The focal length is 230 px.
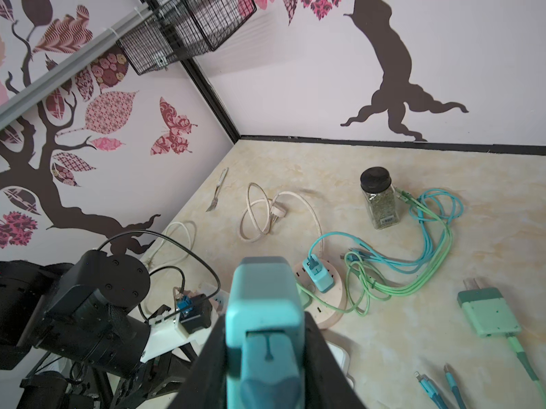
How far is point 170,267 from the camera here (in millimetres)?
598

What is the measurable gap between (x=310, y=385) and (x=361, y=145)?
593 millimetres

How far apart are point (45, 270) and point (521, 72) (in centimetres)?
70.5

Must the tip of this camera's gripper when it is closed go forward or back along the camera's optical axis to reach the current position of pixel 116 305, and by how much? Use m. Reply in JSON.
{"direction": "forward", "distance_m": 0.130}

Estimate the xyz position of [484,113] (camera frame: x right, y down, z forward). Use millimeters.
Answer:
(381, -155, 423)

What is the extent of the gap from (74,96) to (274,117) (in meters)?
0.54

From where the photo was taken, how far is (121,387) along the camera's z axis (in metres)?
0.28

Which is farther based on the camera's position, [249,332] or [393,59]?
[393,59]

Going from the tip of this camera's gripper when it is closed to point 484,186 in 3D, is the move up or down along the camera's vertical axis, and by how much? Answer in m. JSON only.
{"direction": "up", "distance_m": 0.075}

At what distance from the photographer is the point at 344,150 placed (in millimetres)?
584

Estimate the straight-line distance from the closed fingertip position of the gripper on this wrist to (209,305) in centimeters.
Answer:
22.8

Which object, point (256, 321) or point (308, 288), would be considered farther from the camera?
point (308, 288)

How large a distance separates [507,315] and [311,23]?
0.54 meters

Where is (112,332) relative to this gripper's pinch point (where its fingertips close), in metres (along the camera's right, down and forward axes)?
(-0.181, 0.092, 0.168)

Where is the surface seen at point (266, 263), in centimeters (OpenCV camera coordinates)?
(-0.3, 2.3, 9.9)

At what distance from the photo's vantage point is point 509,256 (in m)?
0.32

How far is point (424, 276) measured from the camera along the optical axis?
340mm

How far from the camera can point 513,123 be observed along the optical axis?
16.11 inches

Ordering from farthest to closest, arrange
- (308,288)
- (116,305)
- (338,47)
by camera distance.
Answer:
(338,47)
(308,288)
(116,305)

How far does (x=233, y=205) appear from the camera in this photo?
651 millimetres

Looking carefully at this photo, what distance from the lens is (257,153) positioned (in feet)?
2.48

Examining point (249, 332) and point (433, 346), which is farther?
point (433, 346)

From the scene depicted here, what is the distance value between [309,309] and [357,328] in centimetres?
7.2

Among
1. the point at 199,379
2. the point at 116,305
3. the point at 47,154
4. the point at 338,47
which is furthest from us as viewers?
the point at 47,154

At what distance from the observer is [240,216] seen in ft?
2.00

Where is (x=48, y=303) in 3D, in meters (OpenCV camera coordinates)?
(-0.231, 0.095, 0.231)

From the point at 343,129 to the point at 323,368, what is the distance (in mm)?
623
